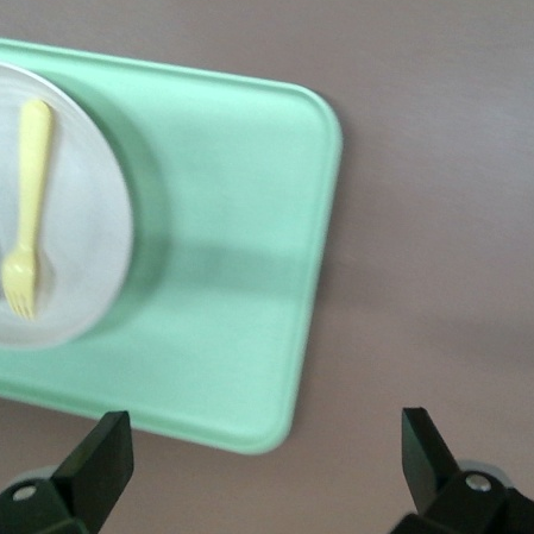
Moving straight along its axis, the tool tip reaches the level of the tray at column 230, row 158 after 15.3 cm.
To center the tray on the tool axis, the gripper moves 3.2 cm left and 10.3 cm up.
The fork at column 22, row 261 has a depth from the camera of 32.8 cm.
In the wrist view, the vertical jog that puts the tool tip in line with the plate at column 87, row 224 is 5.9 cm up.
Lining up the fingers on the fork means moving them 18.6 cm left and 3.3 cm up.
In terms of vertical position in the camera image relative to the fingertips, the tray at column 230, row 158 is further up.
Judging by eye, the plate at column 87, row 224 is 32.5 cm from the camera.
